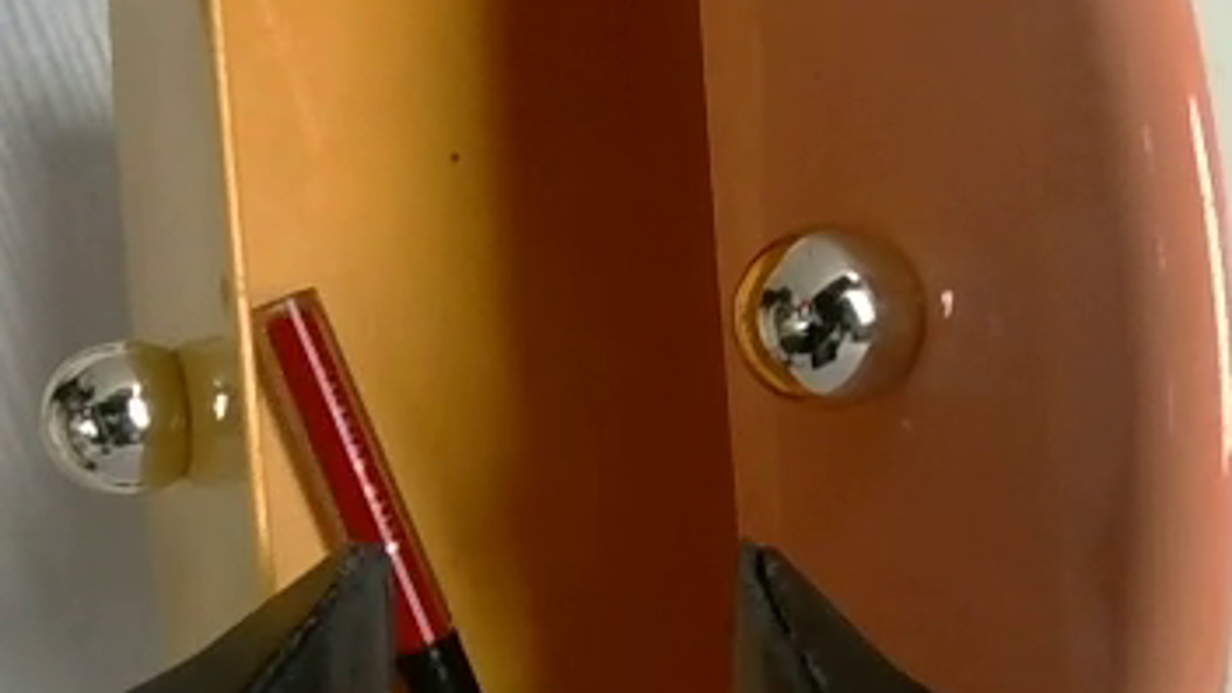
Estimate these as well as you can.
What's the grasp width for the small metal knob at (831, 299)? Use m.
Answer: 0.022 m.
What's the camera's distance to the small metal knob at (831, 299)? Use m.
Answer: 0.162 m.
